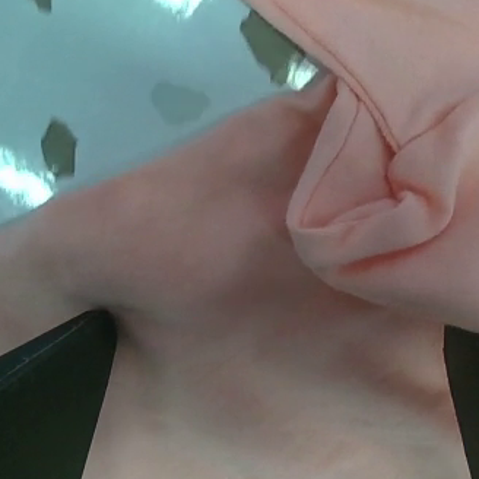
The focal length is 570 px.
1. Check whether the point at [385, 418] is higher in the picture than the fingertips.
No
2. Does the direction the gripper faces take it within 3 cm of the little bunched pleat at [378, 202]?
No
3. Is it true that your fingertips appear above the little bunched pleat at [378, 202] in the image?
No
